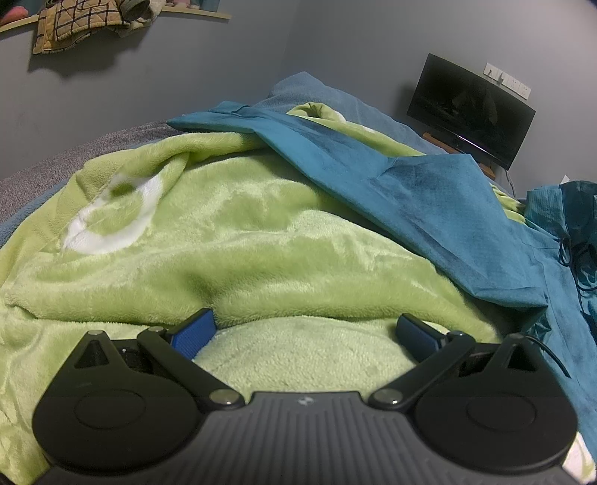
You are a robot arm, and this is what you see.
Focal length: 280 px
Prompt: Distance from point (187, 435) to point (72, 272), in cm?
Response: 14.5 cm.

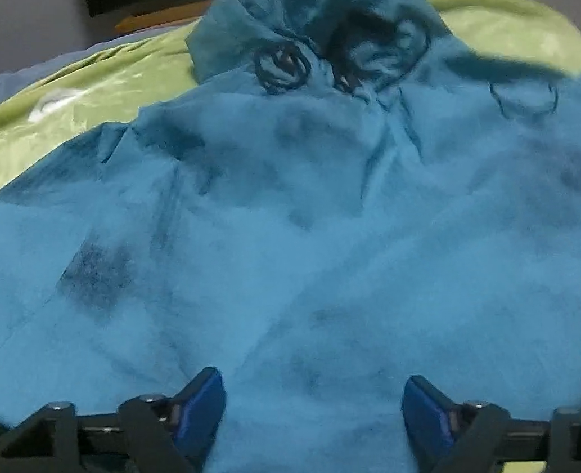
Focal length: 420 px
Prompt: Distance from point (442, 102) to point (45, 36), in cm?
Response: 210.6 cm.

